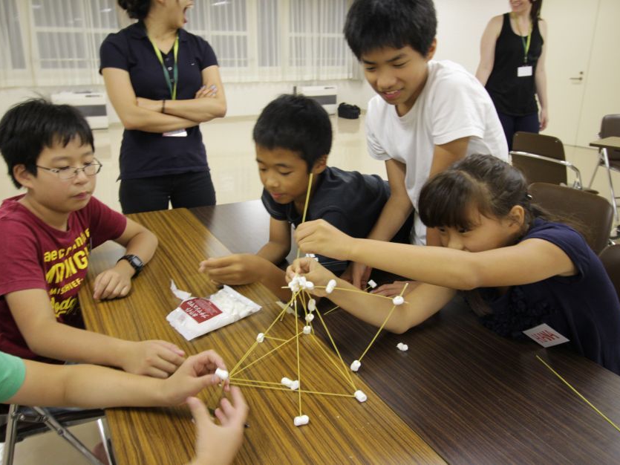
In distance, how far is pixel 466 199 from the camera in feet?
4.01

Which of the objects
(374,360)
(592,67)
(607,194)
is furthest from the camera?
(592,67)

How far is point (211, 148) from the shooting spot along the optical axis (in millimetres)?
7250

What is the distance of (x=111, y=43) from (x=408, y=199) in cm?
149

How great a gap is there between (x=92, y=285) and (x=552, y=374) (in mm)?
1280

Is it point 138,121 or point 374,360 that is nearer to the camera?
point 374,360

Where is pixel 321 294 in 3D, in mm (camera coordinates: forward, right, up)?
(1231, 31, -164)

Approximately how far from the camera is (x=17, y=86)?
7.78 m

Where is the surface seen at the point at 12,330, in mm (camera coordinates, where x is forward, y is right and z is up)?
(1370, -891, -292)

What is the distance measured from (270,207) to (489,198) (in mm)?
794

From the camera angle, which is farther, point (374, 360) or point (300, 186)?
point (300, 186)

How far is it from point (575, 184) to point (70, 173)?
11.6ft

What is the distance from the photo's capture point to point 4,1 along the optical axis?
7.34 meters

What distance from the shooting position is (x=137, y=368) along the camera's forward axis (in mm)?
1017

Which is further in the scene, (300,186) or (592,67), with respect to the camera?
(592,67)

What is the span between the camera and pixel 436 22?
1.48 metres

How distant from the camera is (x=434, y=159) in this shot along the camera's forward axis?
1.57 metres

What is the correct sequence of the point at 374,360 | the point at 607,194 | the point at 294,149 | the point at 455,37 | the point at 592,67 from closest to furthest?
the point at 374,360, the point at 294,149, the point at 607,194, the point at 592,67, the point at 455,37

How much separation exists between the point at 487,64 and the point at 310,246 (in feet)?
10.7

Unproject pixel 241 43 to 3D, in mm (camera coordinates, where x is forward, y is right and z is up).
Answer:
(9536, -1406, 3883)

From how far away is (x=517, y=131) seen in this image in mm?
3905

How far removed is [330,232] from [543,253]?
0.52 meters

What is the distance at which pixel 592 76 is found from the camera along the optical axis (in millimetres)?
7878
